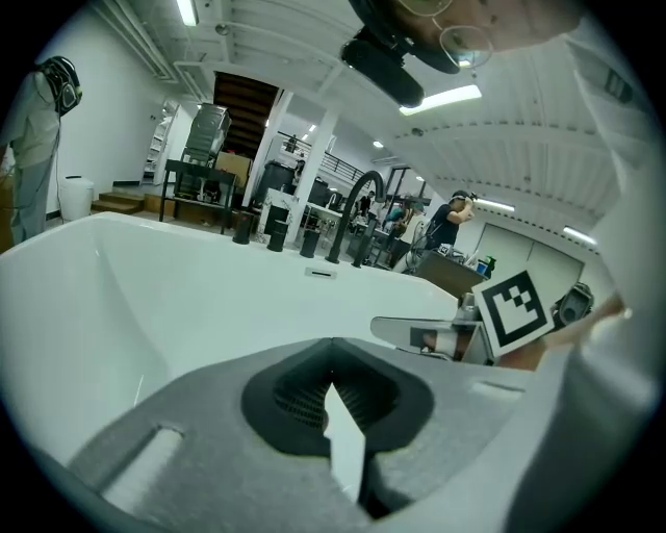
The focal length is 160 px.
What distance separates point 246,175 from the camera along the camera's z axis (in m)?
2.09

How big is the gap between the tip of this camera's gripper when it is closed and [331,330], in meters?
0.52

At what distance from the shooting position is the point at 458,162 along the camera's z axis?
247.8 centimetres

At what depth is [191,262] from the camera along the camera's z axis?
12.83 inches

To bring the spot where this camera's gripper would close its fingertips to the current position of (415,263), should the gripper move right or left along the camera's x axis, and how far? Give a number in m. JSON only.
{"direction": "right", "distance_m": 0.891}

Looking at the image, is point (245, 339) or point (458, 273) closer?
point (245, 339)

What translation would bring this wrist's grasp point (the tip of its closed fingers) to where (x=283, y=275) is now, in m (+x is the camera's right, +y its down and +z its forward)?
(-0.148, -0.019, 0.338)

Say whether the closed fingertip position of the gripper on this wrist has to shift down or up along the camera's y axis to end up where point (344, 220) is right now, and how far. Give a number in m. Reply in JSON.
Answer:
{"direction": "up", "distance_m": 0.194}

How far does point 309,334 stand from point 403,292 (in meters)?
0.48

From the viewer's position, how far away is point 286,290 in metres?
0.47

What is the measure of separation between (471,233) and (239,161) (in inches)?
261.88

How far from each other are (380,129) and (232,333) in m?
3.93

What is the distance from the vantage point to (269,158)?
3.31 m

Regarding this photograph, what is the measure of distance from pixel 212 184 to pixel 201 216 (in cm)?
60.2

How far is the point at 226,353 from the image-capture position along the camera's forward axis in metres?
0.42

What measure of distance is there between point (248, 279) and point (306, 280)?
0.17 m

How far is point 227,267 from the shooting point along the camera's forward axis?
1.221 feet

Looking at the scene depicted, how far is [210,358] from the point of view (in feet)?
1.31

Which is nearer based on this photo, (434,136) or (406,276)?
(406,276)

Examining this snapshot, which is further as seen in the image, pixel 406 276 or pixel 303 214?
pixel 303 214

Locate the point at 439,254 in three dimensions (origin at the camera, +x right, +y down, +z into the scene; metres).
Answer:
(0.867, -0.072, 1.108)

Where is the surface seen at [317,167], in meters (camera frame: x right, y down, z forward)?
(-0.228, -1.647, 2.420)

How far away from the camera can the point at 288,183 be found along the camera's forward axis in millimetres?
2642

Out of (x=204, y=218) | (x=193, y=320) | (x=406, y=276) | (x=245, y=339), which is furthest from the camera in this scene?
(x=204, y=218)

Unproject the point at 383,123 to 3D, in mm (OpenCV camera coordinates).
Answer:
(1026, -2764, 2386)

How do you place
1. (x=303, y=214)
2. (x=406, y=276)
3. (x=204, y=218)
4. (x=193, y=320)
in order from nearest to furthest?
(x=193, y=320)
(x=406, y=276)
(x=204, y=218)
(x=303, y=214)

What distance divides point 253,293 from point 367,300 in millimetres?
431
